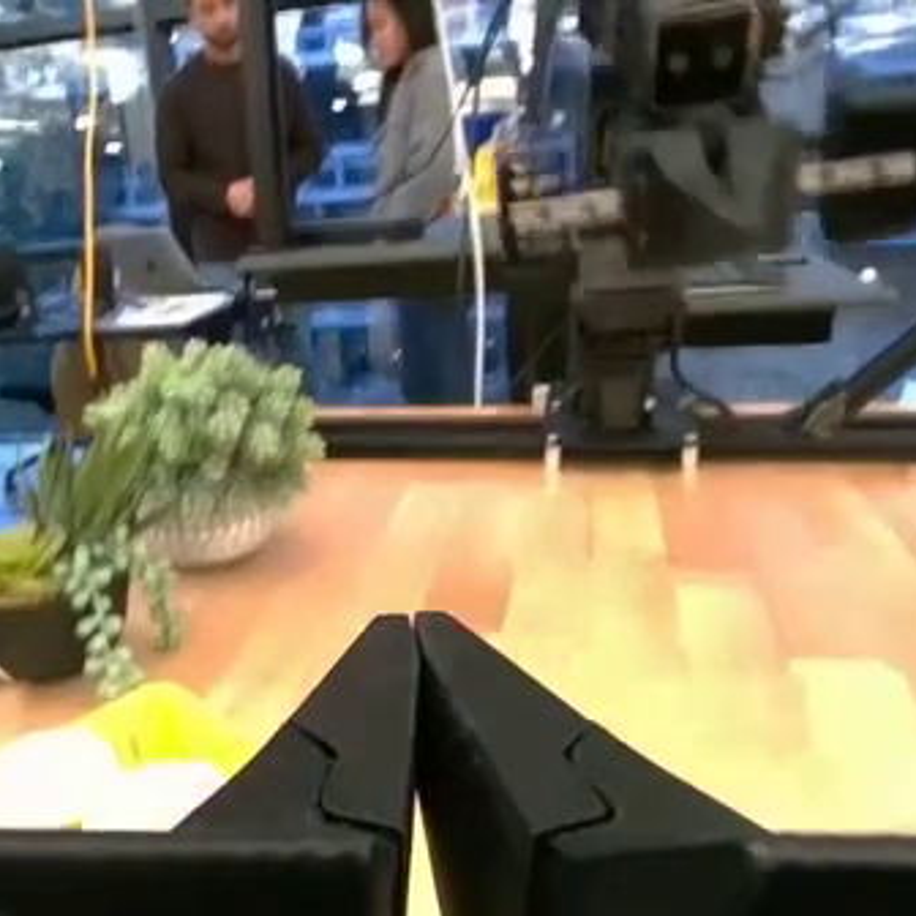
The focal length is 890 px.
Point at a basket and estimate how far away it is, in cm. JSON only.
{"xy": [164, 729], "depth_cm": 33.6}
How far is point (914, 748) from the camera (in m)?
0.364
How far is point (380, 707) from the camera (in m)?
0.078
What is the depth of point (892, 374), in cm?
66.9
